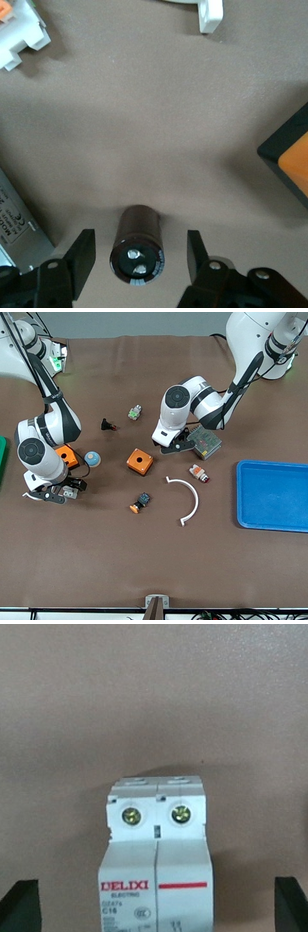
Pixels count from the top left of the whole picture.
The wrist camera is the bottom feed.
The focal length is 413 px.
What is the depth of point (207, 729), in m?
0.185
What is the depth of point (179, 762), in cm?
18.7
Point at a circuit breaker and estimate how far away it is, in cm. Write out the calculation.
Location: (156, 898)
Endpoints: (98, 884), (212, 883)
Span in pixels = √((212 − 98)² + (884 − 883)²) = 114 px
Actual span ≈ 3.6 cm
Depth = focal length × actual span ÷ span in pixels = 413 × 3.6 ÷ 114 = 13.0 cm
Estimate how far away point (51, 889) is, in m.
0.194
